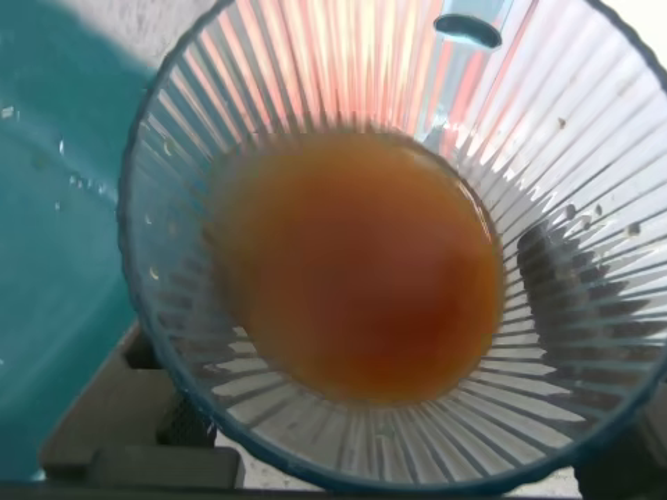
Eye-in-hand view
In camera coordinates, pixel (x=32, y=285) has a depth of 0.23 m.
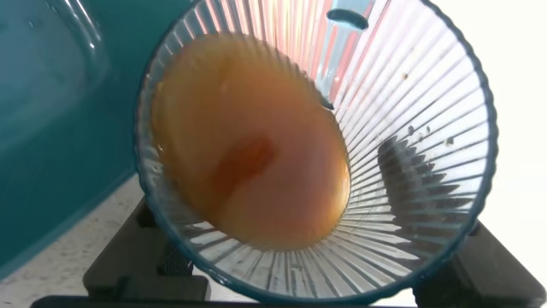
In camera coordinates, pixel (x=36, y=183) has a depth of 0.15 m.
